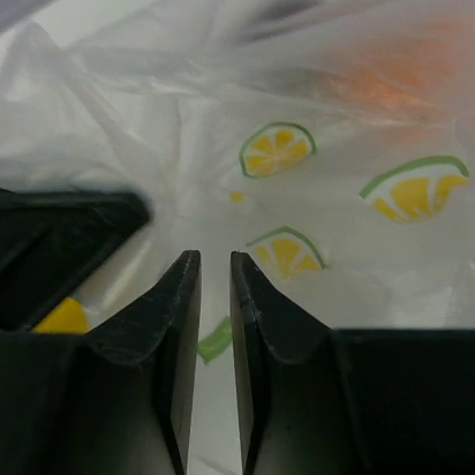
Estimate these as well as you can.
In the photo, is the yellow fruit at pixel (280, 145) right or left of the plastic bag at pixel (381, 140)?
left
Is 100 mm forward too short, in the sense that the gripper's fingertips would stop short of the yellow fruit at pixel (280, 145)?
yes
